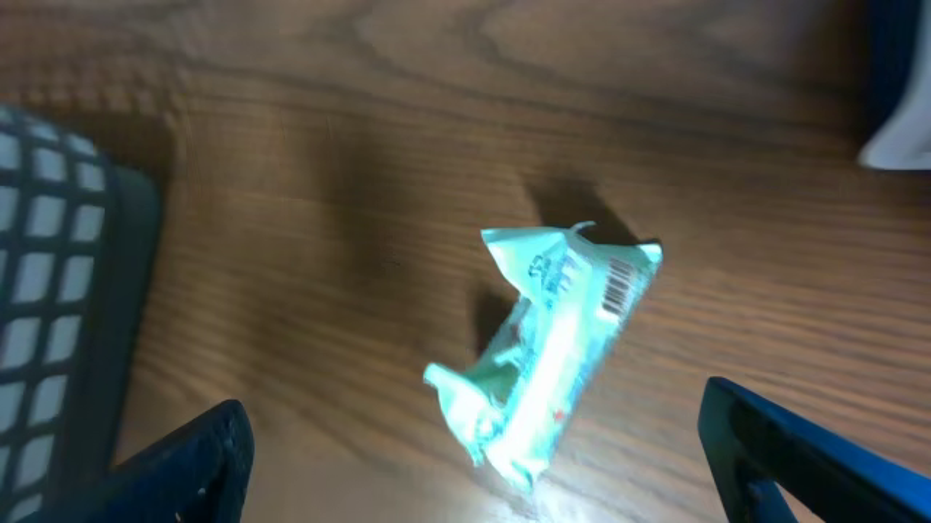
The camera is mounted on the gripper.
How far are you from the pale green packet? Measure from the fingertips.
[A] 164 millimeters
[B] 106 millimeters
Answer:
B
